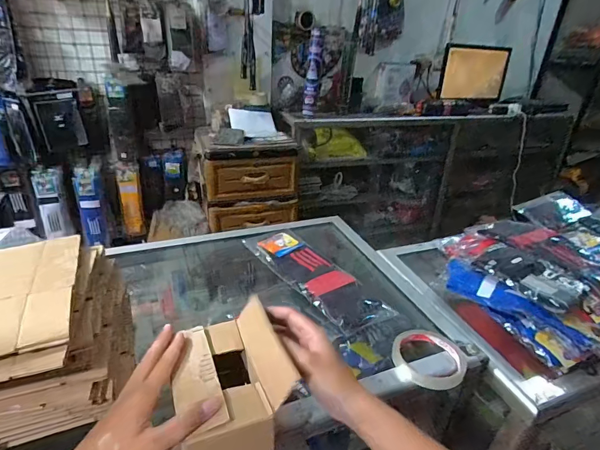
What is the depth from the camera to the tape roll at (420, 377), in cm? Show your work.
Edges: (392, 360), (466, 360)
Real size across the view: about 9.8 cm
Size in pixels = 466 - 392 = 74 px
Focal length: about 380 px
Distance = focal length * real size / size in pixels = 380 * 9.8 / 74 = 50.3 cm
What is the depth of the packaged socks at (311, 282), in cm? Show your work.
Edges: (243, 240), (397, 313)
Real size across the view: about 29.0 cm
Size in pixels = sqrt((397 - 243)^2 + (313 - 240)^2) = 170 px
Distance = focal length * real size / size in pixels = 380 * 29.0 / 170 = 64.8 cm
